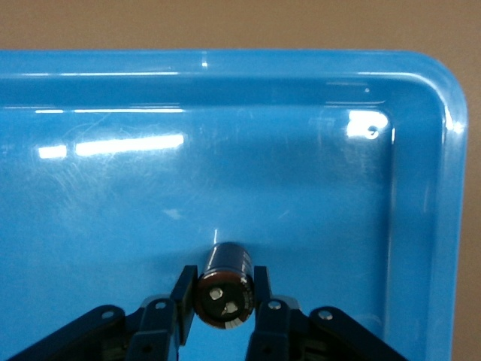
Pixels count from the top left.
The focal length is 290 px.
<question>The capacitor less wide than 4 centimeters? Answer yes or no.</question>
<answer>Yes</answer>
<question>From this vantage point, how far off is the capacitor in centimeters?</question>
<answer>About 13.9 centimeters</answer>
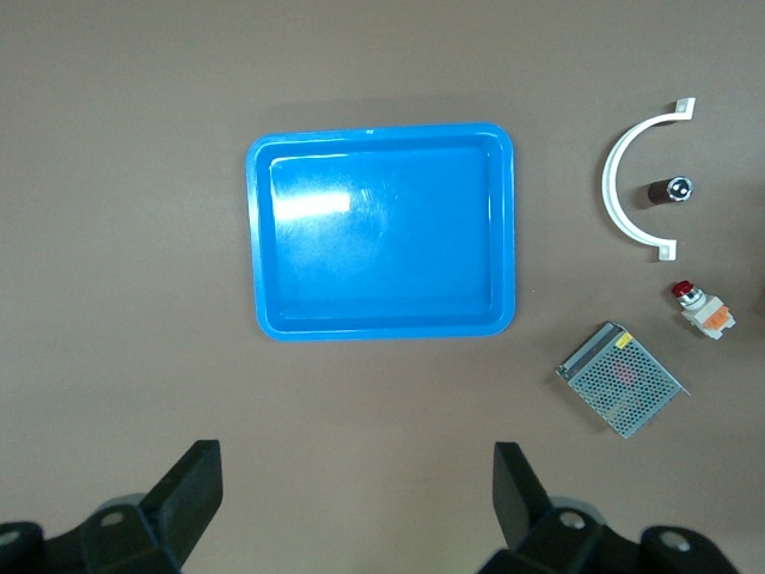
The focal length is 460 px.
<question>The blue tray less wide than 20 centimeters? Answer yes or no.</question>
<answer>No</answer>
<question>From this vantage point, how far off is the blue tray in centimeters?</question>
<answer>About 61.7 centimeters</answer>
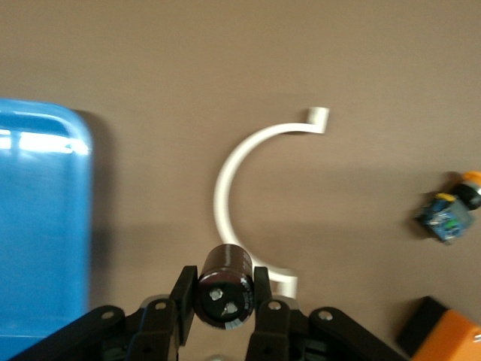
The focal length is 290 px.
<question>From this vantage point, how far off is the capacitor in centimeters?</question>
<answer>About 13.9 centimeters</answer>
